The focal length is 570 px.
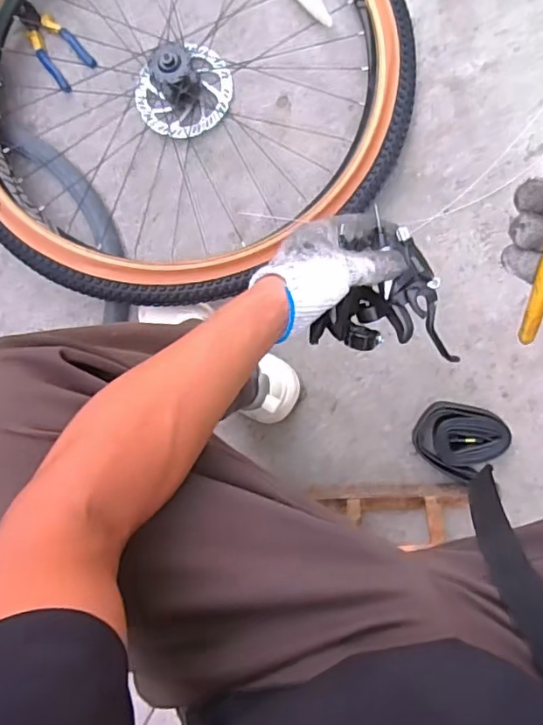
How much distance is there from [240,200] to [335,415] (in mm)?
365

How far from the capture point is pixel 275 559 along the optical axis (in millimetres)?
431

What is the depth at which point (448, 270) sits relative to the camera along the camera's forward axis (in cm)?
83.9

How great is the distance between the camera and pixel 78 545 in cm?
32.5

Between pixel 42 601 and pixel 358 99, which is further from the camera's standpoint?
pixel 358 99

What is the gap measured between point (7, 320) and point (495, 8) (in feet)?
3.01

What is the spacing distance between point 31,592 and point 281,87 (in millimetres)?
813

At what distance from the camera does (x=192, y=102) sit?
88.1 cm

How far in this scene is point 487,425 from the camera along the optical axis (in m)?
0.78

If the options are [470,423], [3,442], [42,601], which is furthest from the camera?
[470,423]

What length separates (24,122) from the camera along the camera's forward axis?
3.127 ft

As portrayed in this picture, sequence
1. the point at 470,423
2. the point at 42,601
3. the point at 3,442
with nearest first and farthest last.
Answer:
the point at 42,601 < the point at 3,442 < the point at 470,423

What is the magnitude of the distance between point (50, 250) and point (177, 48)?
13.65 inches

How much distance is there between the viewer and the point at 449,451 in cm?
78.8

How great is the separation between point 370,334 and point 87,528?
30.9 cm

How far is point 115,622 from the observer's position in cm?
30.7

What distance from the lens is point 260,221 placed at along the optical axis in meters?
0.89

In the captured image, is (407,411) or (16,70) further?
(16,70)

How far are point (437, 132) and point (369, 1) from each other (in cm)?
21.0

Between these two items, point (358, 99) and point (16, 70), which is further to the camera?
point (16, 70)

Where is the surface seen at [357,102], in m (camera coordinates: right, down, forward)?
(0.131, -0.393, 0.844)

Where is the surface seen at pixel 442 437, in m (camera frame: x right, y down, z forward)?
(0.242, 0.104, 0.793)

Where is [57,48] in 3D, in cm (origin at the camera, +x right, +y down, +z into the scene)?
(-35.5, -52.2, 94.6)
